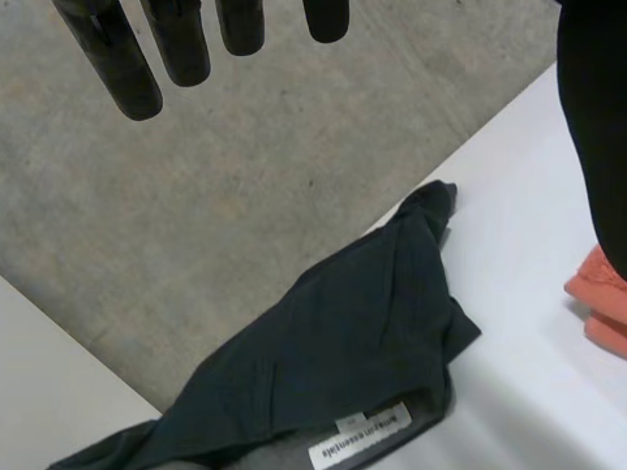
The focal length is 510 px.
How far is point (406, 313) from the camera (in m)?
0.381
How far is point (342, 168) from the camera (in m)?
0.690
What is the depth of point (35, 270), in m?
0.633
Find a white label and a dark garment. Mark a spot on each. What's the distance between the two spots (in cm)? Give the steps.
White label: pixel (342, 447), depth ≈ 33.6 cm
Dark garment: pixel (368, 330), depth ≈ 37.6 cm
Gap in the image plane ≈ 7.3 cm
Depth gap = 37.6 − 33.6 = 4.0 cm
Distance = √(gap in the image plane² + depth gap²) = √(7.3² + 4.0²) = 8.3 cm
